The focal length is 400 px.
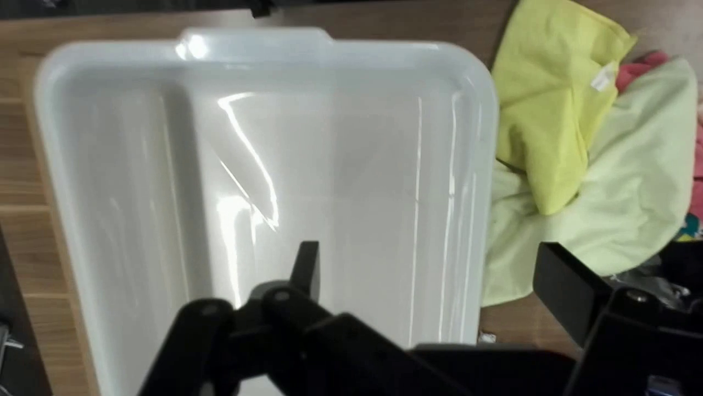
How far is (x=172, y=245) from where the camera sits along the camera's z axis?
350mm

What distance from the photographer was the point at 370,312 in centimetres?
36.6

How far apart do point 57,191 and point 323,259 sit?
19.8 cm

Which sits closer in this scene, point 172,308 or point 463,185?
point 463,185

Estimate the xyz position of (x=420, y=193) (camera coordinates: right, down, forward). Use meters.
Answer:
(0.054, -0.005, 0.324)

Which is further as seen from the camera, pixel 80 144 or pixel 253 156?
pixel 253 156

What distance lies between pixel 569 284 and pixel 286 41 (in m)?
0.174

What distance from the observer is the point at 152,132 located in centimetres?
31.6

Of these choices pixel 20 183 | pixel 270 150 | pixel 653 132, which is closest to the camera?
pixel 270 150

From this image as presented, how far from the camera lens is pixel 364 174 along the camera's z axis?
1.070ft

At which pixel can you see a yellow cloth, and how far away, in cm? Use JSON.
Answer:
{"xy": [550, 98], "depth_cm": 50.5}

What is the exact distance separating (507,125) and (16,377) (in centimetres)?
239.5

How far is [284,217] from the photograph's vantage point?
341 millimetres

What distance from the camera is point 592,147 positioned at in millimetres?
521

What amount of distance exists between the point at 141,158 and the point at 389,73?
206 millimetres

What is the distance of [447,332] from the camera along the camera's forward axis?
279 mm

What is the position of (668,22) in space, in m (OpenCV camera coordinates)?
(0.388, -0.218, 0.496)

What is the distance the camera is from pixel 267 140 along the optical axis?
326 mm
